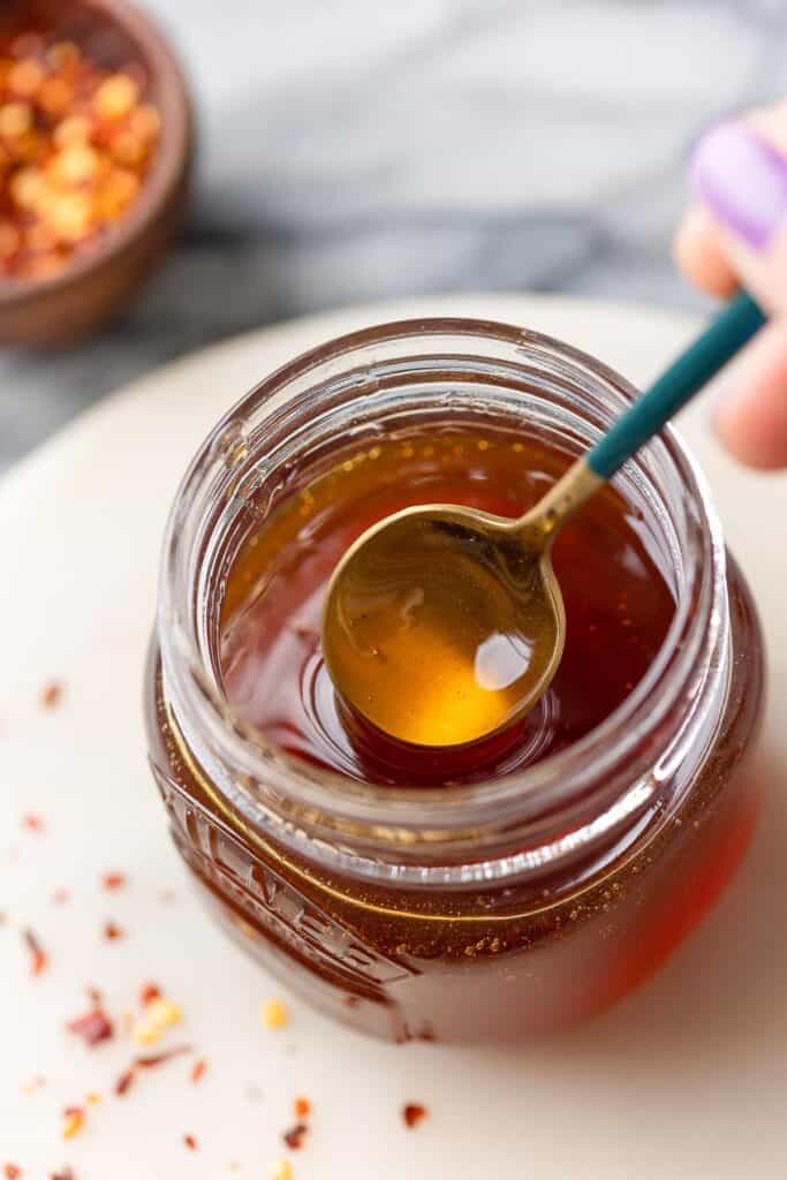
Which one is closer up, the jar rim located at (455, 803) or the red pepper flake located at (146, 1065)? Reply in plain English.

Between the red pepper flake located at (146, 1065) and the jar rim located at (455, 803), the nearer to the camera turns out to be the jar rim.

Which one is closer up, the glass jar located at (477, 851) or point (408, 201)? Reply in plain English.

Between point (408, 201) and the glass jar located at (477, 851), the nearer to the camera turns out to be the glass jar located at (477, 851).

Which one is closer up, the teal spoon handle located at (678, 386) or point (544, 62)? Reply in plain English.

Between point (544, 62) and the teal spoon handle located at (678, 386), the nearer to the camera turns out to be the teal spoon handle located at (678, 386).

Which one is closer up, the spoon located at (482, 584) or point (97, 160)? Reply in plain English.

Between point (97, 160) and the spoon located at (482, 584), the nearer to the camera turns out to be the spoon located at (482, 584).

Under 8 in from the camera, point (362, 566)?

No

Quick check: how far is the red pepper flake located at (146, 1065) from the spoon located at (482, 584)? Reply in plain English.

Between the red pepper flake located at (146, 1065) and the spoon located at (482, 584), the distance is 9.2 cm.

